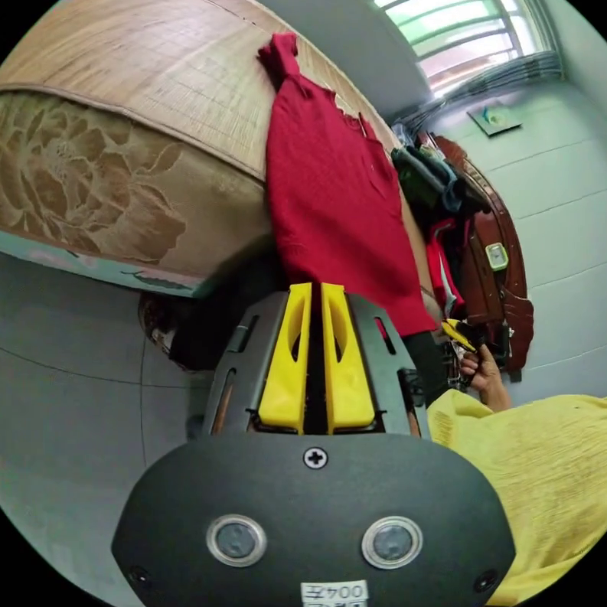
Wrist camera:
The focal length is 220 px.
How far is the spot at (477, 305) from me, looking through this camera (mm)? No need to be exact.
The camera is 1114 mm from the spot at (477, 305).
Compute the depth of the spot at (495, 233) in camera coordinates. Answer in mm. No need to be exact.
Its depth is about 1126 mm.
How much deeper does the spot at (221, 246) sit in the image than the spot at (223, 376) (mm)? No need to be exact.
My estimate is 186 mm.
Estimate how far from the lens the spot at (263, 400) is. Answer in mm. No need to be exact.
Close to 68 mm.
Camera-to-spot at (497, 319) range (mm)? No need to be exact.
Approximately 1029 mm.
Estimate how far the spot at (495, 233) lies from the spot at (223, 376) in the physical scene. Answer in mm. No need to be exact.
approx 1846 mm
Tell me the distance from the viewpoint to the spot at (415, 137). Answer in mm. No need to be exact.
1751 mm.
